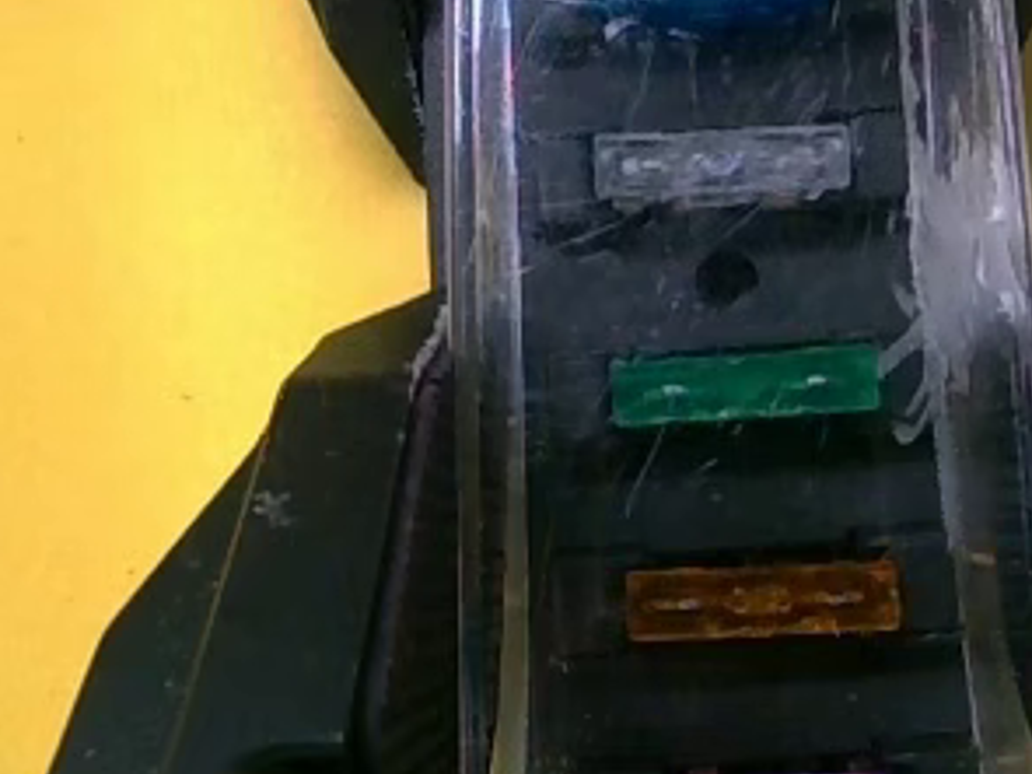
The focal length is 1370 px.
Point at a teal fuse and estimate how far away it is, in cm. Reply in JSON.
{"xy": [820, 376], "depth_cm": 8.8}
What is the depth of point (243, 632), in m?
0.063
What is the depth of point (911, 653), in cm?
8.8
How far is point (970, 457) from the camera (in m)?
0.090
